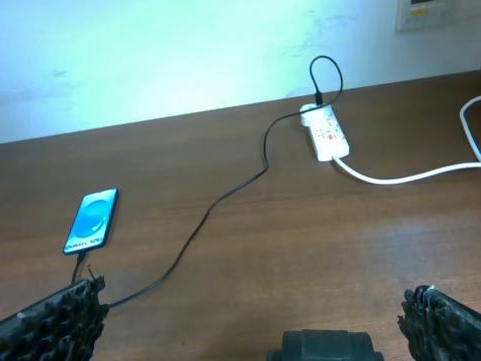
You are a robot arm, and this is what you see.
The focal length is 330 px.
Can the hand, opened 40 mm, get around the white adapter @ [318, 119]?
Nope

Estimate the real-world distance between the phone @ [91, 225] and the white adapter @ [318, 119]. Report lengths in millimetres.
514 mm

How far does the camera sit from the white adapter @ [318, 119] (millimetres)?
728 mm

distance camera the phone
Report lengths in millimetres.
615 mm

